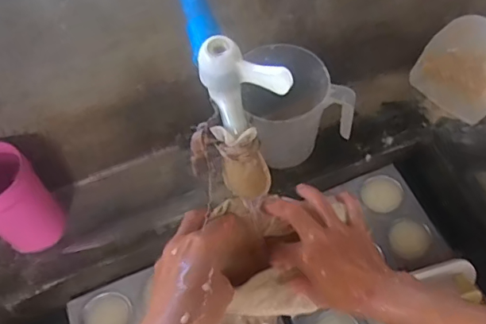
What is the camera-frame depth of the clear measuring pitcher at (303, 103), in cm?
68.5
